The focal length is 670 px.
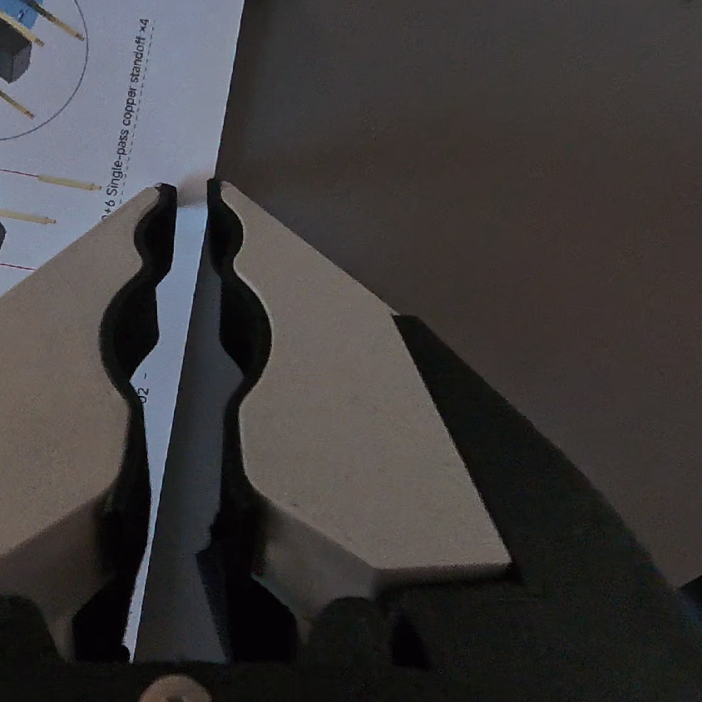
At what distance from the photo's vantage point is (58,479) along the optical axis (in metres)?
0.07

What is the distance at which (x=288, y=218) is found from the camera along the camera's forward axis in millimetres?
157

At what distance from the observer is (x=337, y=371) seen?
8.9cm

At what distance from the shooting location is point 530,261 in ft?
0.57

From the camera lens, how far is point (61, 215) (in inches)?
5.52

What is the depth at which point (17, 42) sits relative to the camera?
0.14 metres

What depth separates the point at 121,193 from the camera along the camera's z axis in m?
0.14

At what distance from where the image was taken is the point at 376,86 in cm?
16.2
